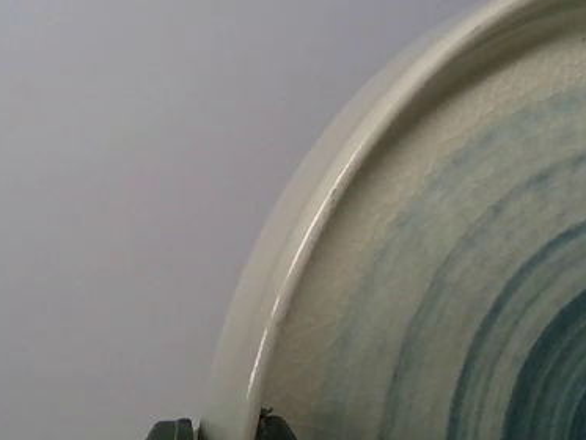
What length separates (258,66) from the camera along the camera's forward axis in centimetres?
42.4

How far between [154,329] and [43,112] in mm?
175

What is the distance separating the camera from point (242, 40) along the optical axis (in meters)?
0.41

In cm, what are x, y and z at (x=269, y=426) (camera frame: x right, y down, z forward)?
(-0.3, 2.9, 8.5)

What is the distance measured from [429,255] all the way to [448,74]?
29 mm

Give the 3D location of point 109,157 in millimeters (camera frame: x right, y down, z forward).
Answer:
(-124, -42, 403)

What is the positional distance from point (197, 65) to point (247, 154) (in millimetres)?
72

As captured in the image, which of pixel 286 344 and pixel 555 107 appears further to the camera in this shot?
pixel 555 107

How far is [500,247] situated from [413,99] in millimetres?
32

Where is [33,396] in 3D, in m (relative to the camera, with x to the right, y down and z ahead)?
(-0.190, 0.130, 0.429)

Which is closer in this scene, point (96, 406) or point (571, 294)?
point (571, 294)

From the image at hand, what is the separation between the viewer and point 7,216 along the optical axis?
38.8cm

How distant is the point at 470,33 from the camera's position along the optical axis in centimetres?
9.5

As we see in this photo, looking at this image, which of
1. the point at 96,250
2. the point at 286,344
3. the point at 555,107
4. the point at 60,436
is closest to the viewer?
the point at 286,344

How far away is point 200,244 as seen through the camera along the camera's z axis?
0.44m

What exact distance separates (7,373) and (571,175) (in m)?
0.41

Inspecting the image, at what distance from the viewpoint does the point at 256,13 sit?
1.358 feet

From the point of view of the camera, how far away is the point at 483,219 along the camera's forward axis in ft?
0.36

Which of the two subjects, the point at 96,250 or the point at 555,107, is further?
the point at 96,250

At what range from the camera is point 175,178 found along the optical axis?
1.391ft

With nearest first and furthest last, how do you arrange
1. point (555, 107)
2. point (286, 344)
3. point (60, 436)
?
point (286, 344) → point (555, 107) → point (60, 436)

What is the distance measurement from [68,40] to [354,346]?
1.115 feet

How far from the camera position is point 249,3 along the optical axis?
1.346 feet
